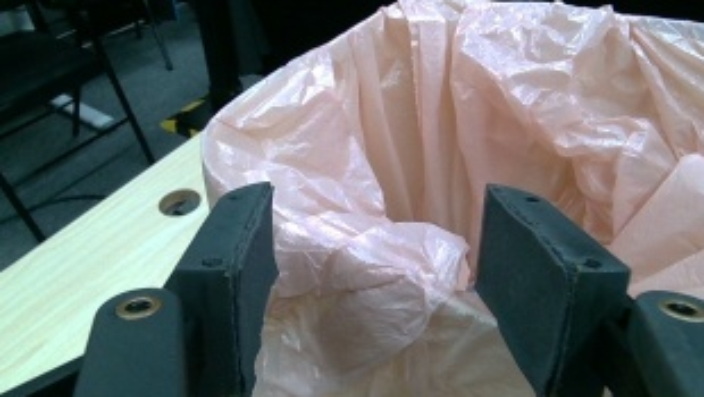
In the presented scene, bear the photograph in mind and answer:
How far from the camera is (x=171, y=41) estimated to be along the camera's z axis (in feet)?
7.94

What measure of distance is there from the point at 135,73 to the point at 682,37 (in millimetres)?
2334

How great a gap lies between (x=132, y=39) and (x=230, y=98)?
1.01m

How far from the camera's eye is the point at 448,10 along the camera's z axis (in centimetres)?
22.7

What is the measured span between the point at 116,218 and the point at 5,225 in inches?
46.65

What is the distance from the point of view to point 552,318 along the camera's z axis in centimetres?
7.9

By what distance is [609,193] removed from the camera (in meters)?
0.21

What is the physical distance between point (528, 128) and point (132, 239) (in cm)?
45.8

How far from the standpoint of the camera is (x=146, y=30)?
253.5 centimetres

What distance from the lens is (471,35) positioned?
21.7cm

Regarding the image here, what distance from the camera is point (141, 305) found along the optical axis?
6.9 centimetres

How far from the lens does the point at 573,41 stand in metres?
0.20

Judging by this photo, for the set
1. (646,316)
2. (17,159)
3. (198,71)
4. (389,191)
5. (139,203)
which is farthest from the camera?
(198,71)

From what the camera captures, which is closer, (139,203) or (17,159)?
(139,203)

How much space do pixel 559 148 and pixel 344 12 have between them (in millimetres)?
1360

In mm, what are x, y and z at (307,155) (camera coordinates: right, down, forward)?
(-16, -15, 175)

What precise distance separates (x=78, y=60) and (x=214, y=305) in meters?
1.54

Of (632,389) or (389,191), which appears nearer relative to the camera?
(632,389)

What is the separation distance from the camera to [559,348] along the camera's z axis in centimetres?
7.8

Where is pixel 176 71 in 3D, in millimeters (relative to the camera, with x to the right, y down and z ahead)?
(-795, -573, 2193)

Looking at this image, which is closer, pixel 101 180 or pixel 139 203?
pixel 139 203

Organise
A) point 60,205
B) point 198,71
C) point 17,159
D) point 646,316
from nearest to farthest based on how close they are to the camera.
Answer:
1. point 646,316
2. point 60,205
3. point 17,159
4. point 198,71

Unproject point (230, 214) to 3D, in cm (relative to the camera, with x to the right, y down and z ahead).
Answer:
(-2.3, 0.3, 9.1)
